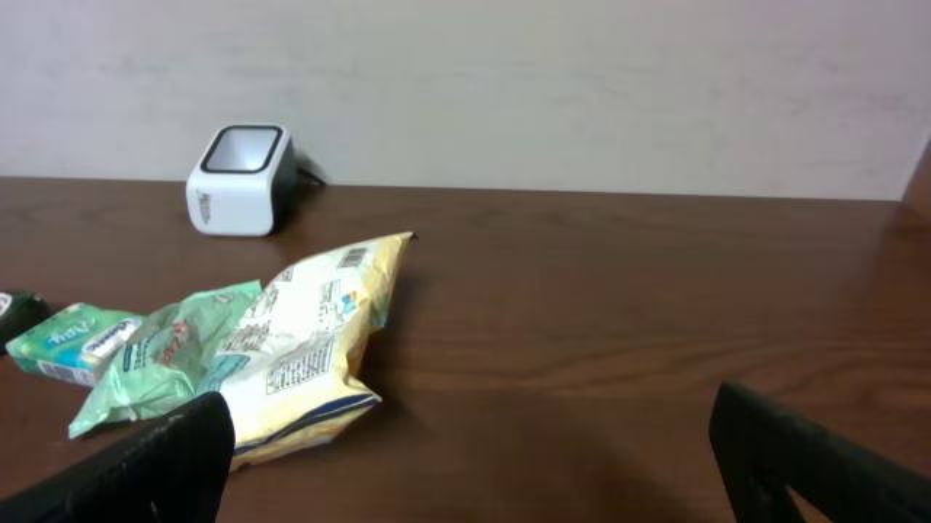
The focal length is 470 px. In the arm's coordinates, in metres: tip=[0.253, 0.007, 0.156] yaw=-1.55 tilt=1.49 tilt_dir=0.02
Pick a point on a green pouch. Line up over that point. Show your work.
Green pouch: pixel (156, 371)
Going straight down, the gripper lands: below the image
Error right in the image ≈ -0.180 m
Error up in the image ≈ 0.143 m
Image right, in the arm's axes = (cos(yaw), sin(yaw)) = (cos(-1.55), sin(-1.55)) = (0.021, -1.000)
Image up, in the arm's axes = (-sin(yaw), cos(yaw)) = (1.000, 0.021)
Move = error right × image right + error up × image up = -0.180 × (0.021, -1.000) + 0.143 × (1.000, 0.021) = (0.139, 0.183) m
Target = tip + move = (0.253, 0.007) + (0.139, 0.183) = (0.392, 0.190) m
Length of the move = √(0.139² + 0.183²) = 0.230 m
Lined up already (within 0.02 m)? 0.230 ≥ 0.02, so no
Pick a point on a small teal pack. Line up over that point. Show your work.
Small teal pack: pixel (66, 349)
Going straight down, the gripper lands: below the image
Error right in the image ≈ -0.259 m
Error up in the image ≈ 0.171 m
Image right, in the arm's axes = (cos(yaw), sin(yaw)) = (cos(-1.55), sin(-1.55)) = (0.021, -1.000)
Image up, in the arm's axes = (-sin(yaw), cos(yaw)) = (1.000, 0.021)
Move = error right × image right + error up × image up = -0.259 × (0.021, -1.000) + 0.171 × (1.000, 0.021) = (0.166, 0.263) m
Target = tip + move = (0.253, 0.007) + (0.166, 0.263) = (0.419, 0.270) m
Length of the move = √(0.166² + 0.263²) = 0.311 m
Lined up already (within 0.02 m)? 0.311 ≥ 0.02, so no
